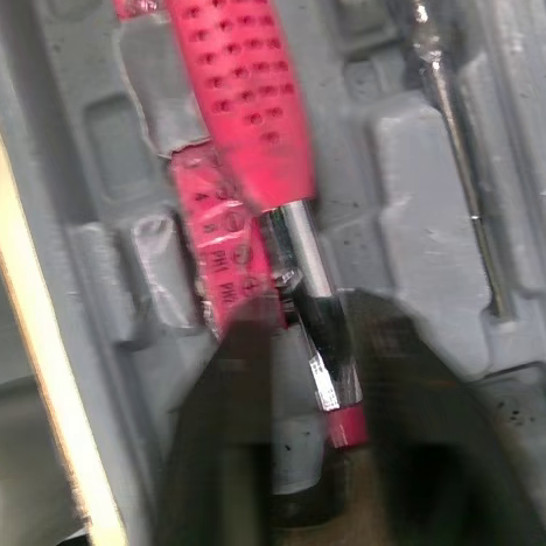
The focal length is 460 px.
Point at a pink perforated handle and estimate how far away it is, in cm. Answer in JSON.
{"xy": [231, 41], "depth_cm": 9.3}
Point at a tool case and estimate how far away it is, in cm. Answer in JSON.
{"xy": [95, 107], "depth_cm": 11.7}
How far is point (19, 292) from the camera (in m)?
0.13
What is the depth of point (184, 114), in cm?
10.7
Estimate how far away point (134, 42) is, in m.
0.11
